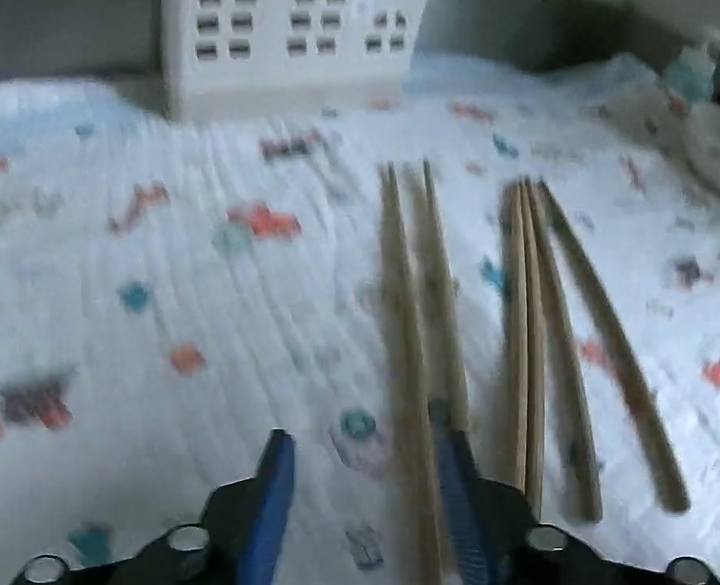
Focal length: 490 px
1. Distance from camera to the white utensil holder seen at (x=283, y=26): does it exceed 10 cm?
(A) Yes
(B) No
(A)
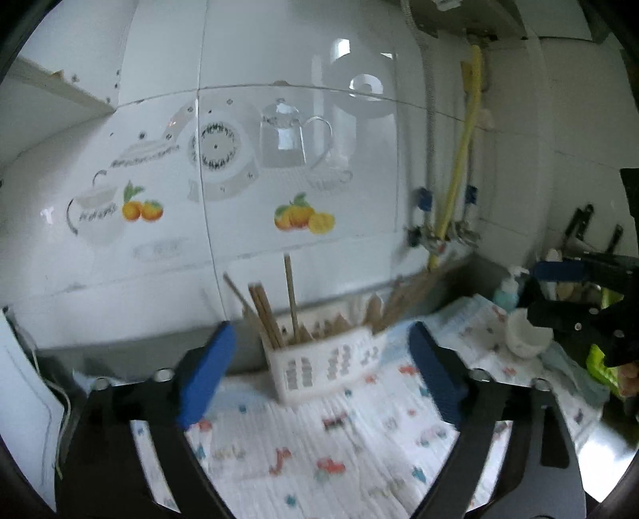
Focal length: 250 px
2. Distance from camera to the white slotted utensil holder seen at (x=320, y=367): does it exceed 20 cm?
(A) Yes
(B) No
(A)
